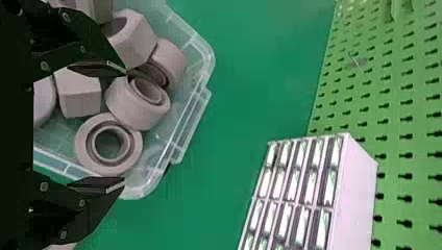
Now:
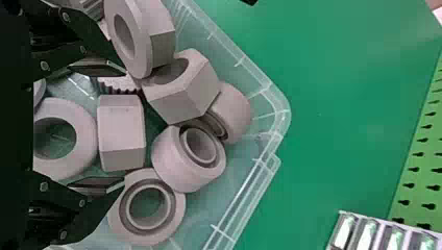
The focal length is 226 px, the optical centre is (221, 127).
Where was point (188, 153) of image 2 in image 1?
[138, 94]
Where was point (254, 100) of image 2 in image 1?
[186, 50]
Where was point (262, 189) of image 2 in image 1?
[199, 113]
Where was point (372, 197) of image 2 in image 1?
[292, 131]
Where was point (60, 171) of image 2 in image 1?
hidden
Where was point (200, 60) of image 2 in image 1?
[137, 17]
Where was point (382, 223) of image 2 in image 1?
[295, 141]
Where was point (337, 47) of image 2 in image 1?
[253, 13]
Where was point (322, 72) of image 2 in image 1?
[243, 34]
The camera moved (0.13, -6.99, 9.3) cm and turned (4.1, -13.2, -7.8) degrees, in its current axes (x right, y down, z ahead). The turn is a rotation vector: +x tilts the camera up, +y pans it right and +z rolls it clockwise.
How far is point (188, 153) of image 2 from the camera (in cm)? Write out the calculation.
Match in image 1: (138, 94)
Lens distortion: small
Corrected for the turn = (138, 94) rotated by (-4.1, 13.2, 7.8) degrees = (197, 105)
Parallax in y = 105 - 153 = -48 px
Pixels from centre = 105 - 127 = -22 px
Depth = (focal length * move down - pixels from centre * move ahead) / parallax = (226 * (-6.99) - (-22) * 9.3) / (-48) = (-1579.74 - (-204.6)) / (-48) = -1375.14 / (-48) = 28.6 cm
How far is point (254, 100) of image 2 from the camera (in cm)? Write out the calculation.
Match in image 1: (186, 50)
Lens distortion: small
Corrected for the turn = (186, 50) rotated by (-4.1, 13.2, 7.8) degrees = (248, 68)
Parallax in y = 68 - 100 = -32 px
Pixels from centre = 68 - 127 = -59 px
Depth = (focal length * move down - pixels from centre * move ahead) / parallax = (226 * (-6.99) - (-59) * 9.3) / (-32) = (-1579.74 - (-548.7)) / (-32) = -1031.04 / (-32) = 32.2 cm
